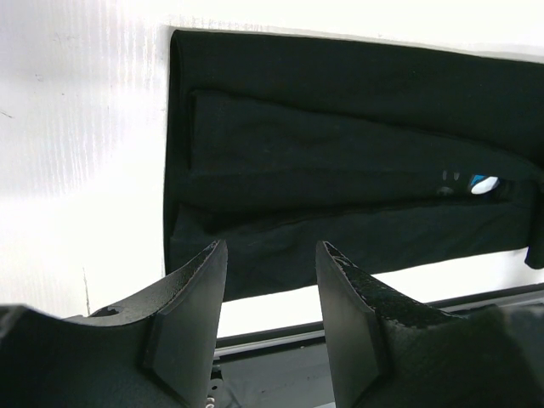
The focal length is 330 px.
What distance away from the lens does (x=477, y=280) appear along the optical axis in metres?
0.495

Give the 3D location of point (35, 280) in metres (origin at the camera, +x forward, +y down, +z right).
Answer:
(0.252, 0.055, -0.183)

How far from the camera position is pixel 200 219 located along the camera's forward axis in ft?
0.883

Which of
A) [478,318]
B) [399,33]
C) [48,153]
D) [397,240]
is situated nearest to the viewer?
[478,318]

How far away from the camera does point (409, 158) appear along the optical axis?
1.052 feet

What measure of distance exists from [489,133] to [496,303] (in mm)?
336

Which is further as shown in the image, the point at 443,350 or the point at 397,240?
the point at 397,240

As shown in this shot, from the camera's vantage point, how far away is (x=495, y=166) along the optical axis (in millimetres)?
378

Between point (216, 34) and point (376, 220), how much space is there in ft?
0.757

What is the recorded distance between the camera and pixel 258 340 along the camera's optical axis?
1.232ft

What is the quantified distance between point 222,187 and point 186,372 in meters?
0.192

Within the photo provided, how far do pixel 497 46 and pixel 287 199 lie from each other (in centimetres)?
24.5

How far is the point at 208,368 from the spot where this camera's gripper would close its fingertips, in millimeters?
57

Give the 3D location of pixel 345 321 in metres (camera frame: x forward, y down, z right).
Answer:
(0.091, 0.031, 0.019)

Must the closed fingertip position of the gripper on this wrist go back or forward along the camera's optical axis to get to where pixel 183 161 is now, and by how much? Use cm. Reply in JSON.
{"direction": "forward", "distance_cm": 9.8}

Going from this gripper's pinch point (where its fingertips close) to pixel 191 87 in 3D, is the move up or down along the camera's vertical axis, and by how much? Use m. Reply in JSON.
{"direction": "up", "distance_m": 0.099}

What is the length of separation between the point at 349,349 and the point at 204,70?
199mm

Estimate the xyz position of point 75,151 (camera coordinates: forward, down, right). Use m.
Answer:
(0.222, -0.039, -0.134)

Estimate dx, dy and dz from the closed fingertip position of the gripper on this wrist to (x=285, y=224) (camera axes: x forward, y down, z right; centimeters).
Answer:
(15.1, -0.3, 1.1)

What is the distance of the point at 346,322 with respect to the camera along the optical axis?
0.090 meters

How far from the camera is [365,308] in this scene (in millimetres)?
76

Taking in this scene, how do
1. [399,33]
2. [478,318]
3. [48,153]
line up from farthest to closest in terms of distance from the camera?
[399,33], [48,153], [478,318]

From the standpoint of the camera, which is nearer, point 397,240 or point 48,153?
point 48,153

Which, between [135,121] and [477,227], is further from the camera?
[477,227]

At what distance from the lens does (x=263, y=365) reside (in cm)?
39.9

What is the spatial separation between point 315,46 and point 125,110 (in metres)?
0.143

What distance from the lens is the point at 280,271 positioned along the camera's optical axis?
0.327 metres
